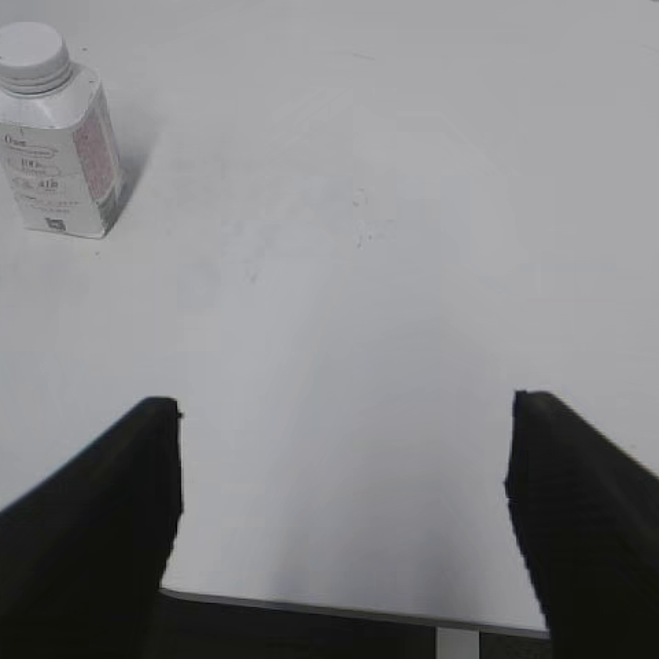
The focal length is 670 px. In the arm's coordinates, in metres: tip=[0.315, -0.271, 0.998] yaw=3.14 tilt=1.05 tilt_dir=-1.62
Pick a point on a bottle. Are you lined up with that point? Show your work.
Bottle: pixel (50, 159)
Going straight down, the gripper lands at: (301, 656)
Error right in the image: about -0.151 m
Error up in the image: about 0.247 m
Image right, in the arm's axes = (cos(yaw), sin(yaw)) = (cos(3.14), sin(3.14)) = (-1.000, 0.002)
Image up, in the arm's axes = (-sin(yaw), cos(yaw)) = (-0.002, -1.000)
Move = error right * image right + error up * image up = -0.151 * (-1.000, 0.002) + 0.247 * (-0.002, -1.000) = (0.151, -0.247) m
Goal = tip + move = (0.315, -0.271) + (0.151, -0.247) = (0.466, -0.518) m
Distance to move = sqrt(0.151^2 + (-0.247)^2) = 0.289 m
Lined up (within 0.02 m)? 0.289 >= 0.02, so no
